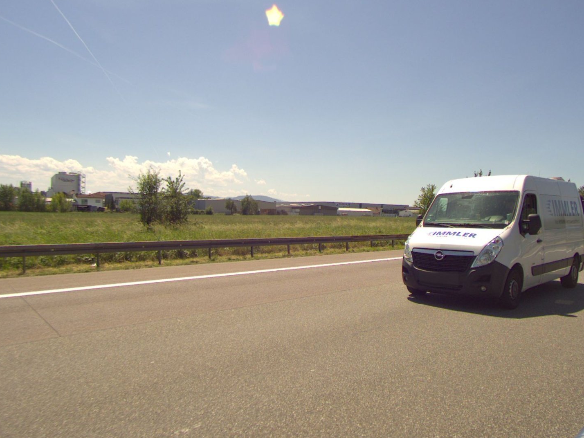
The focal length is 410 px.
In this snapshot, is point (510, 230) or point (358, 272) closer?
point (510, 230)

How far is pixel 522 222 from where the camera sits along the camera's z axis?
743 centimetres

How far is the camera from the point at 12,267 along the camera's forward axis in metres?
12.2

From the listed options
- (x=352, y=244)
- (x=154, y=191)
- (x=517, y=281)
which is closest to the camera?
(x=517, y=281)

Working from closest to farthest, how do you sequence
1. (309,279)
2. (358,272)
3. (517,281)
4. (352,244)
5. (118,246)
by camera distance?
(517,281), (309,279), (358,272), (118,246), (352,244)

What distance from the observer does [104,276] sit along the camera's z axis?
404 inches

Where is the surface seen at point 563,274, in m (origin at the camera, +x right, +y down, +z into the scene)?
(5.84, 1.15, 8.98)

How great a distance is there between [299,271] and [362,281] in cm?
229

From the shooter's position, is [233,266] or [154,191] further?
[154,191]

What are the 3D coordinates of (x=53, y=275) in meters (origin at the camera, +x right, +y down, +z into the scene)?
(-6.18, 1.42, 10.28)

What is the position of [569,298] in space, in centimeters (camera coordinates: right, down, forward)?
(533, 146, 800)

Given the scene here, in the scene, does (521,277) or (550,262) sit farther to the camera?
(550,262)

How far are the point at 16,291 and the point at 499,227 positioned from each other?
9471 mm

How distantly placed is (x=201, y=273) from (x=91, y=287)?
2.88 meters

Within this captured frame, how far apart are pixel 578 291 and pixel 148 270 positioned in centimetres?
1043

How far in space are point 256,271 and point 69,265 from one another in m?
6.08

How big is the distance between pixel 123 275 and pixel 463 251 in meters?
8.14

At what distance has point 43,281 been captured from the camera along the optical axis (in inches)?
368

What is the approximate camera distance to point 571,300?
25.5 ft

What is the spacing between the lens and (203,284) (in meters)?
9.17

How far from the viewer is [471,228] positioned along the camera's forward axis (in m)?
7.68

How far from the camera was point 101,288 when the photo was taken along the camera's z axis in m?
8.47

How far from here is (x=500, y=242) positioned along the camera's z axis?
7.14 m
